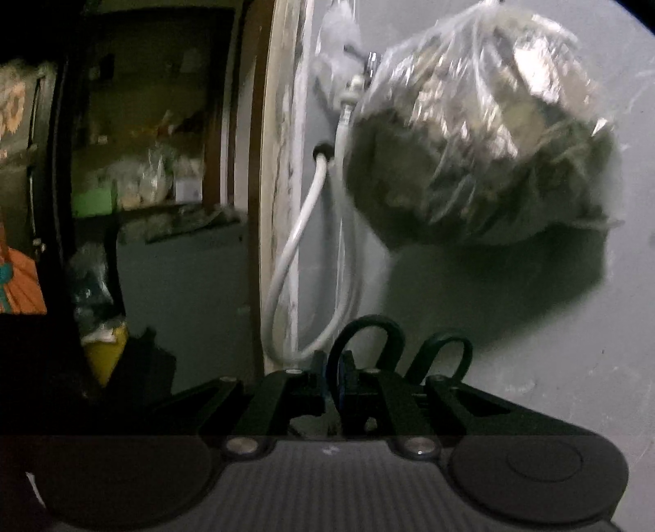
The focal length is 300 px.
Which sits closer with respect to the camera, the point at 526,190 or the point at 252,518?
the point at 252,518

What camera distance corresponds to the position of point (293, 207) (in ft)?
1.79

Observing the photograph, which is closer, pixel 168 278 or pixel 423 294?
pixel 423 294

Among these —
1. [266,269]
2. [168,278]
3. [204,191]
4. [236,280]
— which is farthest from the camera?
[204,191]

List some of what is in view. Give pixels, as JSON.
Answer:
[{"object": "dark green scissors", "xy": [364, 340]}]

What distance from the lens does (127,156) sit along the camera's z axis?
121.6 centimetres

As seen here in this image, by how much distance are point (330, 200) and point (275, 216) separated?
0.11m

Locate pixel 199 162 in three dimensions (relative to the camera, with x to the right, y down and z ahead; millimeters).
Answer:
(-741, -693, 1438)

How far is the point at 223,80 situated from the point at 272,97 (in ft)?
4.16

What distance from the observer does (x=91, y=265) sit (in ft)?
3.60

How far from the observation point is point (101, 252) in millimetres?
1125

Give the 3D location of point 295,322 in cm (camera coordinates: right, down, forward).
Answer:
(-8.1, 6.8, 60.9)

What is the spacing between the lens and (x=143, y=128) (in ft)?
3.98

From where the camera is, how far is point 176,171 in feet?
4.55

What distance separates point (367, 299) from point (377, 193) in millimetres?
316

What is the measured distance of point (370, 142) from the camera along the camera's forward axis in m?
0.23

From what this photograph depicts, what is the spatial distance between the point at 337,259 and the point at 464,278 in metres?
0.29

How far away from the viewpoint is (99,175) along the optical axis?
115.4cm
